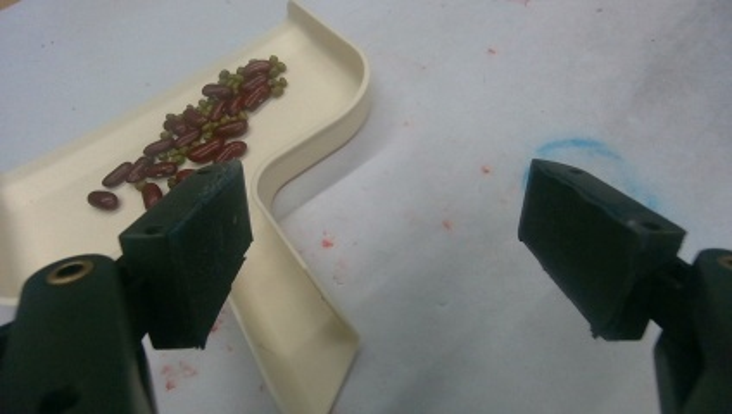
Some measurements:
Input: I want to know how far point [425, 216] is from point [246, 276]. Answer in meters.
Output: 0.071 meters
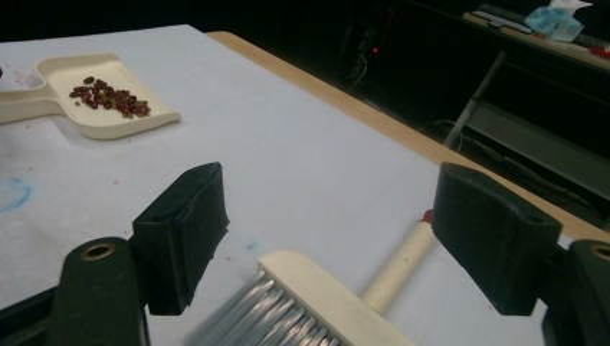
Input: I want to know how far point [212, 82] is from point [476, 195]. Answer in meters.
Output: 0.439 meters
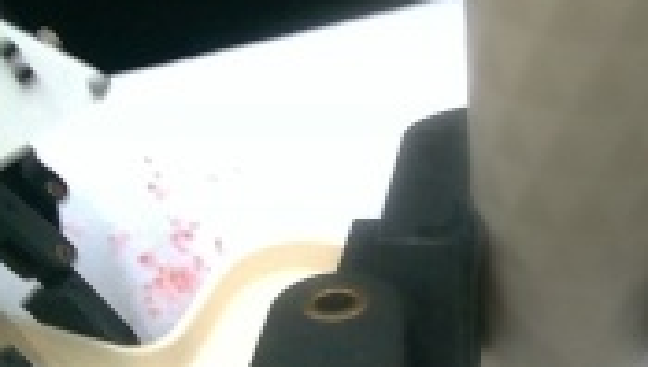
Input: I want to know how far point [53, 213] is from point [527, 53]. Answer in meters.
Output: 0.252 meters
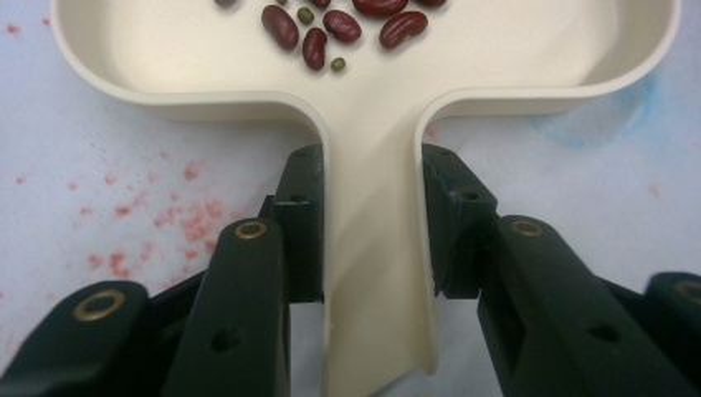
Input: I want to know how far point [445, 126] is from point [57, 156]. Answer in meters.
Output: 0.124 meters
